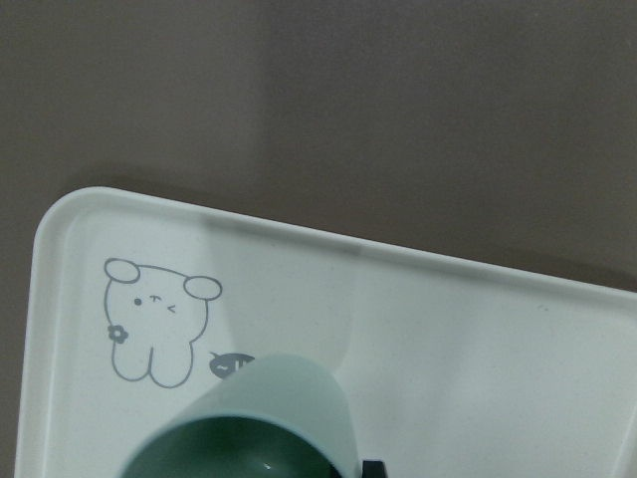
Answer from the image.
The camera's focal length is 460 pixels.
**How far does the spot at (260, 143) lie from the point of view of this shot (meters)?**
approx. 0.220 meters

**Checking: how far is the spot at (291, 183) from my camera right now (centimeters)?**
approx. 22.2 centimeters

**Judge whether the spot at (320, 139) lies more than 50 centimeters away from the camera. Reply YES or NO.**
NO

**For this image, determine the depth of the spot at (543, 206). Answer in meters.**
approx. 0.215 meters

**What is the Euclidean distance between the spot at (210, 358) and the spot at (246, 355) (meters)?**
approx. 0.019 meters

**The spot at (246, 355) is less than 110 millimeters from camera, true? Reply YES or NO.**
NO

